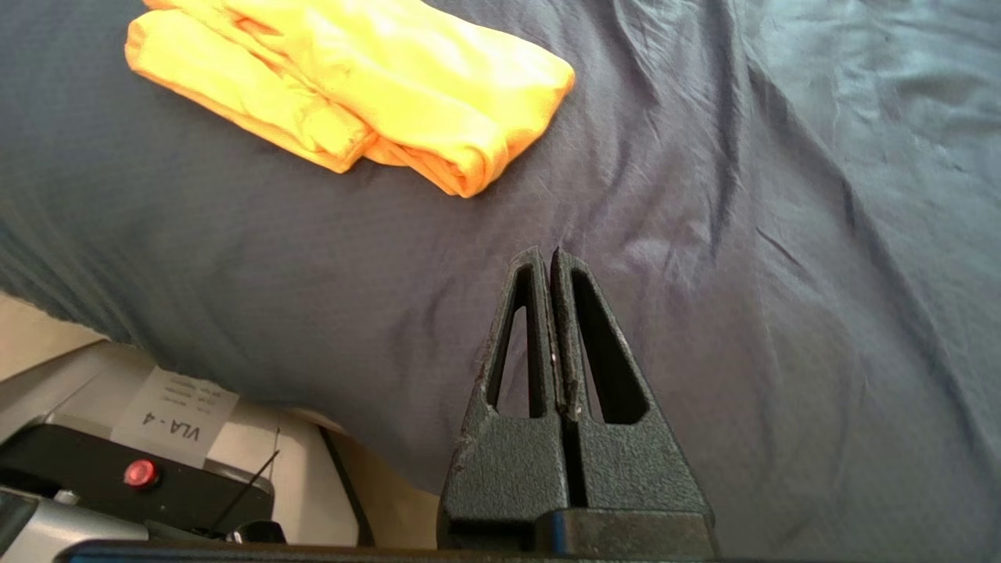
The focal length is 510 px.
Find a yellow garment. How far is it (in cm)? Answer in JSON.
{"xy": [373, 79], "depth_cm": 28.4}
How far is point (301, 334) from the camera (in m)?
0.307
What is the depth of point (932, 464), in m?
0.244
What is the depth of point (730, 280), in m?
0.278
